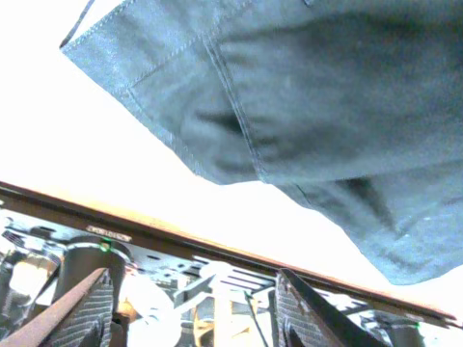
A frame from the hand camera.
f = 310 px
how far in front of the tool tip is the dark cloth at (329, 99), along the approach 12.8 centimetres
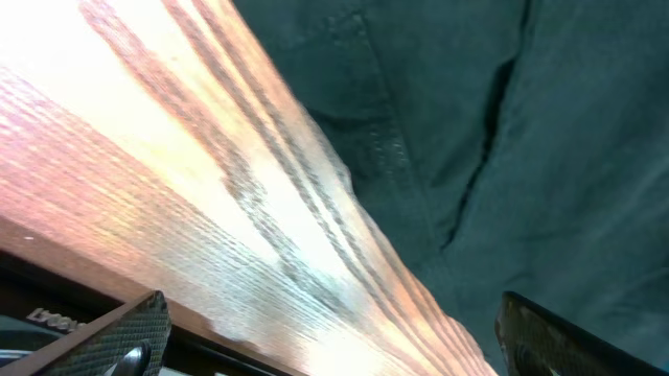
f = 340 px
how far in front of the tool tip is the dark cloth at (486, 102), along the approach 7.0 centimetres
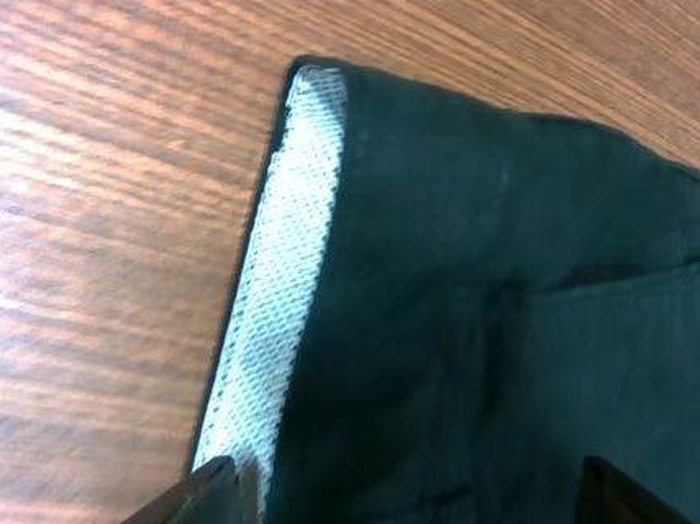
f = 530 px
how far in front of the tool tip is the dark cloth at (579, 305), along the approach 6.2 centimetres
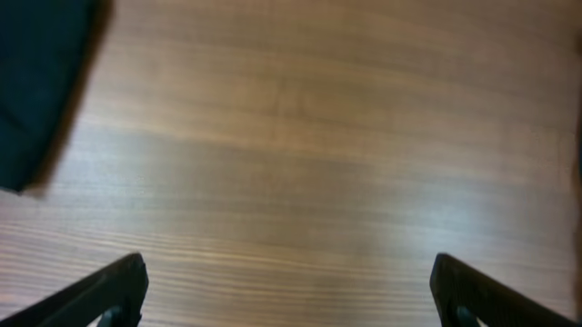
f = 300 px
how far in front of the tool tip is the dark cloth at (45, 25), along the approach 29.2 centimetres
